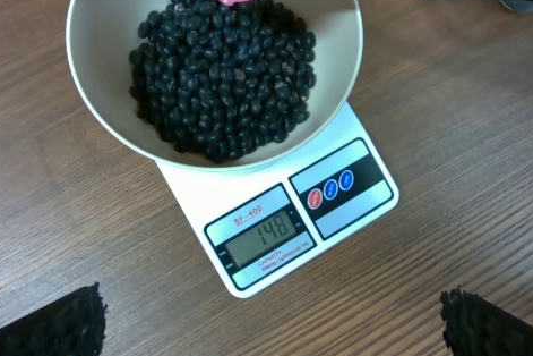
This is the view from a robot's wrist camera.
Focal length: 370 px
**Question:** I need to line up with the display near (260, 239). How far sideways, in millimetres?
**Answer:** left: 16 millimetres

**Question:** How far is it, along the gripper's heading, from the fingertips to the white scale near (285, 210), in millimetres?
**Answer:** 168 millimetres

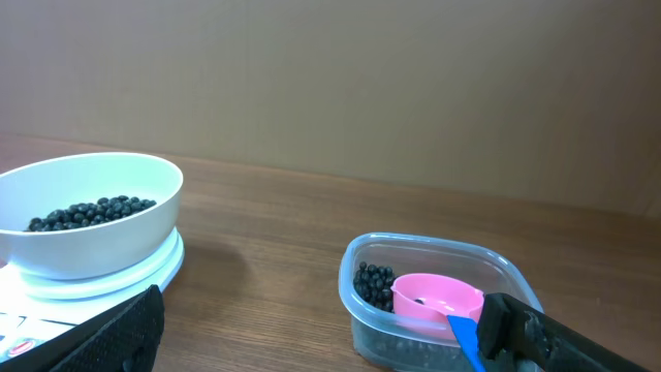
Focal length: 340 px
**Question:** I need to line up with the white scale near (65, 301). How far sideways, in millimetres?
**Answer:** left: 225 millimetres

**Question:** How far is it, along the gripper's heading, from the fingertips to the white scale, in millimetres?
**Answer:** 144 millimetres

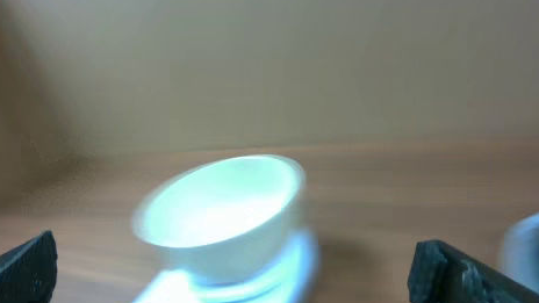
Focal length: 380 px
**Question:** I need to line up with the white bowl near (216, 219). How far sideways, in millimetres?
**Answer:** left: 30 millimetres

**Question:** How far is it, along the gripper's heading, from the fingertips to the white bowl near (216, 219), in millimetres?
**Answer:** 290 millimetres

